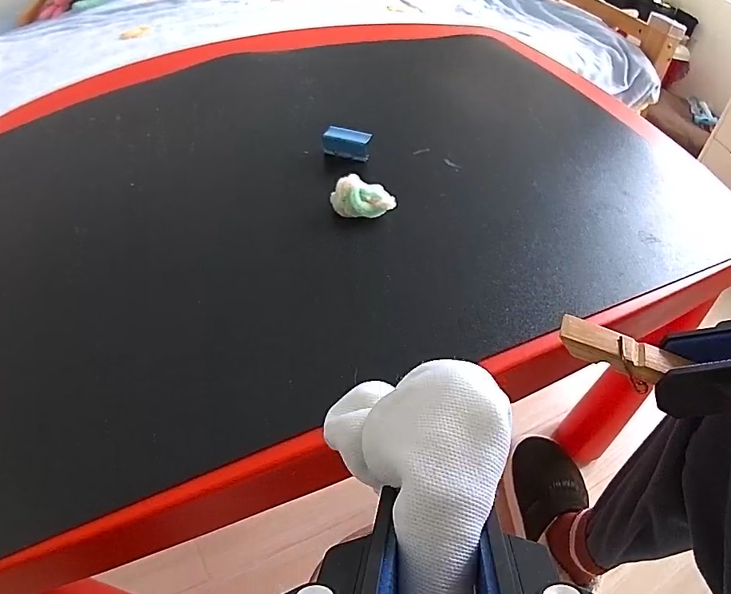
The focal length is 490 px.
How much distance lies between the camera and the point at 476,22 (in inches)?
35.22

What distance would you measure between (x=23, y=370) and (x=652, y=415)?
89.7cm

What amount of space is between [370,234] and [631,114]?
1.316 ft

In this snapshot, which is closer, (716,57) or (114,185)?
(114,185)

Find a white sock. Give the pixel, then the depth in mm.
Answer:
[431, 451], 96 mm

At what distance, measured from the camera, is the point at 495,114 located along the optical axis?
42.2 cm

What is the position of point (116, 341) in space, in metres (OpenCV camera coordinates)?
(-0.129, 0.017, 0.230)

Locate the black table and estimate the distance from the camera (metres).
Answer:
(112,291), 0.252 metres

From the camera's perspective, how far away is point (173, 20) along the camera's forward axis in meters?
0.813

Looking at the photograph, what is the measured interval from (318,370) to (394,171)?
0.173 meters

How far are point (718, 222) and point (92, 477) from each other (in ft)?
1.605

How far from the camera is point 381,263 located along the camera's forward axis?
0.900ft

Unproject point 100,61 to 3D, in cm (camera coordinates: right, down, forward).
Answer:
(-45.2, -41.1, 67.5)

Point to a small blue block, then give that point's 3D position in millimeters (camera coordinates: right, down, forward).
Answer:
(345,141), at (-16, -108, 331)

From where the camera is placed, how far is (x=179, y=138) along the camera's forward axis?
363 mm

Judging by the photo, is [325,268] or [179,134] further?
[179,134]

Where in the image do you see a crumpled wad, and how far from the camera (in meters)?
[361, 196], 0.291 meters

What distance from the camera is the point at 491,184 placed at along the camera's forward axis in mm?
339

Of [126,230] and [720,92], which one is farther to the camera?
[720,92]

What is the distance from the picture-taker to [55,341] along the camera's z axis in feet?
0.748

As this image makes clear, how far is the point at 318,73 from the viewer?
1.490 ft
